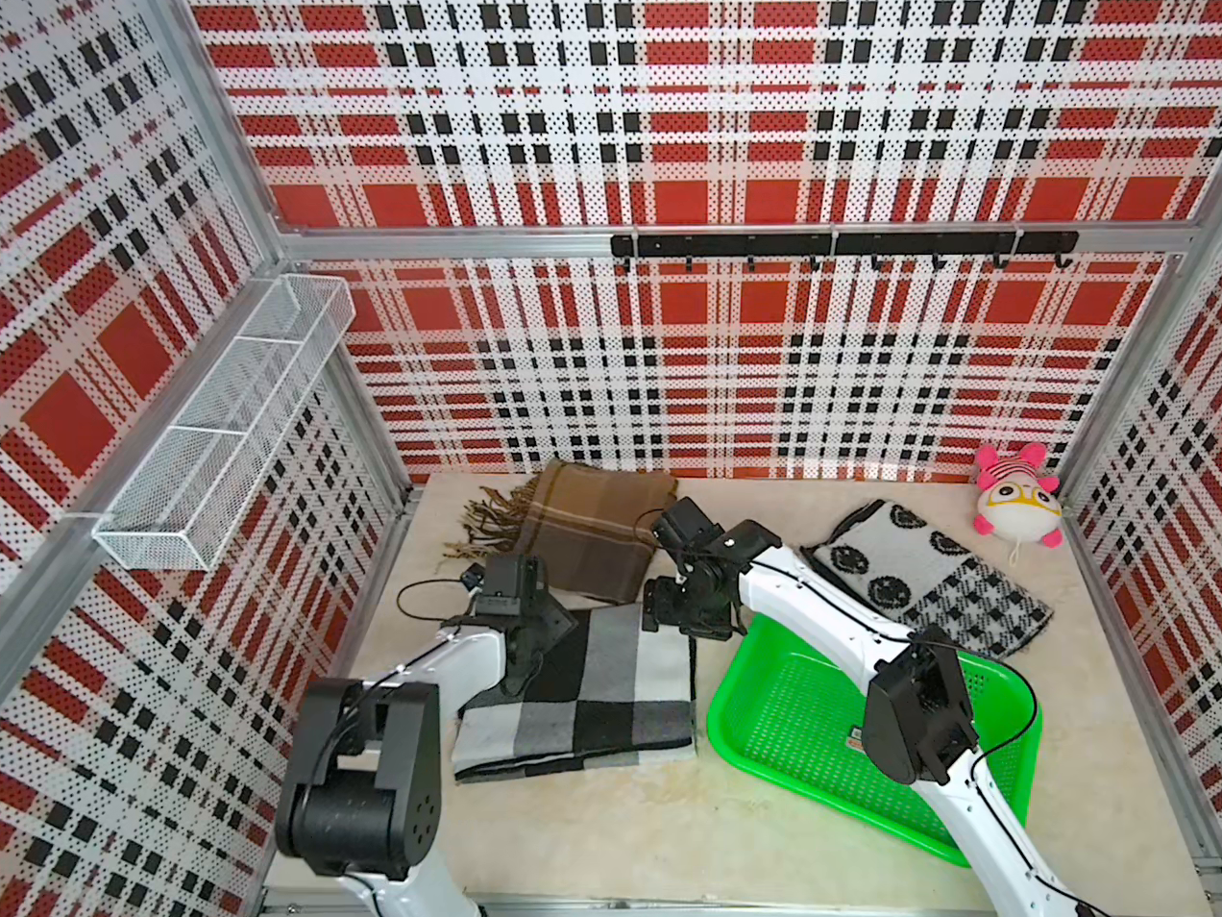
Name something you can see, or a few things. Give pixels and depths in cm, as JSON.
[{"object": "pink white plush toy", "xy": [1019, 502], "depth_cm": 111.0}, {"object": "black hook rail", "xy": [751, 248], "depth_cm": 89.9}, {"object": "white wire mesh shelf", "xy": [179, 509], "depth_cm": 69.5}]
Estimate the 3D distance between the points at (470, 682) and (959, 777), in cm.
45.2
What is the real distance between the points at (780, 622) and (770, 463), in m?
0.614
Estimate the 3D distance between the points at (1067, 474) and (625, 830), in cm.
94.7
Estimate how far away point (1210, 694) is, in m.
0.934
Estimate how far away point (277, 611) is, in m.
0.937
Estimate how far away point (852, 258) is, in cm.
96.2
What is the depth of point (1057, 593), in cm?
109.2
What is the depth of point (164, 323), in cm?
74.6
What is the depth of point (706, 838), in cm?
85.8
